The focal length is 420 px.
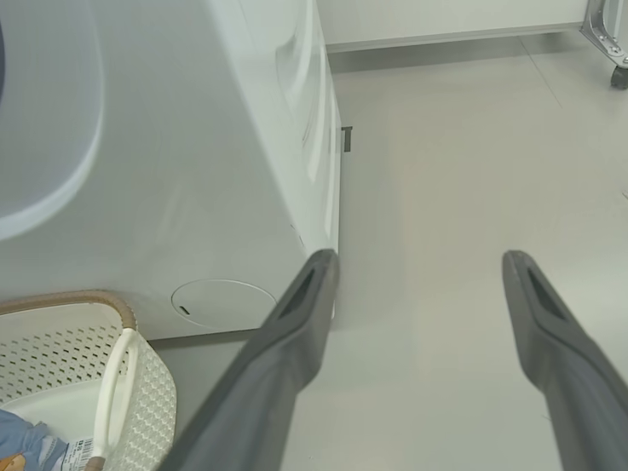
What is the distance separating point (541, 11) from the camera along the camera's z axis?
80.3cm

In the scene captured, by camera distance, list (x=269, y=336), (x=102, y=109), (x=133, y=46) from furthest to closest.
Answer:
(x=102, y=109)
(x=133, y=46)
(x=269, y=336)

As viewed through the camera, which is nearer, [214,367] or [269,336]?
[269,336]

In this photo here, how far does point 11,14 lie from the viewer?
0.274m

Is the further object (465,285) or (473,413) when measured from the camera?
(465,285)

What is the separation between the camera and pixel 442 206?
62.3 cm

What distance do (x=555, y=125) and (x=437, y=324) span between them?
0.484 m

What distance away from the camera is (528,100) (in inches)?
30.31

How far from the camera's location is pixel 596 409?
0.055 m

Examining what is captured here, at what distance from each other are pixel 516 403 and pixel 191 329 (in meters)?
0.374

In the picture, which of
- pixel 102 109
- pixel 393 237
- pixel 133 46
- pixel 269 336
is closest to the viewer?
pixel 269 336

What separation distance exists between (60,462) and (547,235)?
2.099ft

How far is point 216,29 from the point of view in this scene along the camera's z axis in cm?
25.4

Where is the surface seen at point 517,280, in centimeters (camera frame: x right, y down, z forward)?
(4.4, 1.0, 8.5)

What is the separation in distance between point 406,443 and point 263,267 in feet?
0.750

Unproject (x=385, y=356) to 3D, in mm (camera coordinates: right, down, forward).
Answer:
(84, 143, 485)

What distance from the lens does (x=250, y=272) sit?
16.98 inches

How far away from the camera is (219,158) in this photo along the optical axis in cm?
32.5

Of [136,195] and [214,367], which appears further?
[214,367]

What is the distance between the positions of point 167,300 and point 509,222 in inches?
17.90

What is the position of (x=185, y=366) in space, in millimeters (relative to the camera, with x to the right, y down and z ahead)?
(-149, 158, 541)

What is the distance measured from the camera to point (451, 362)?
1.511 ft

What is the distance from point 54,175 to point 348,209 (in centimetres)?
38.6
